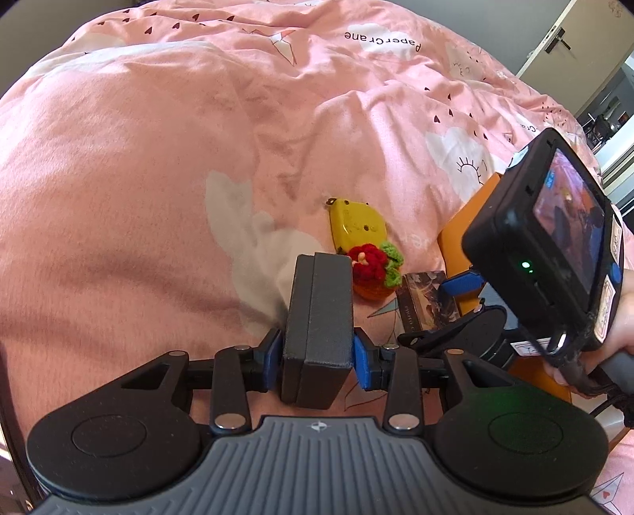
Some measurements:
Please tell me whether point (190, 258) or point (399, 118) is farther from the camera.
point (399, 118)
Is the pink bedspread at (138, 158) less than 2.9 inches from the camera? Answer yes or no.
no
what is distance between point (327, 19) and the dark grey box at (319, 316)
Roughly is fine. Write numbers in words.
twenty-three inches
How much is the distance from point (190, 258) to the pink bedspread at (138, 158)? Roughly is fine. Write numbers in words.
two inches
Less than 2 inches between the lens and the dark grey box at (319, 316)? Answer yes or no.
no
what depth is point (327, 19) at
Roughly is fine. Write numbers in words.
seventeen inches
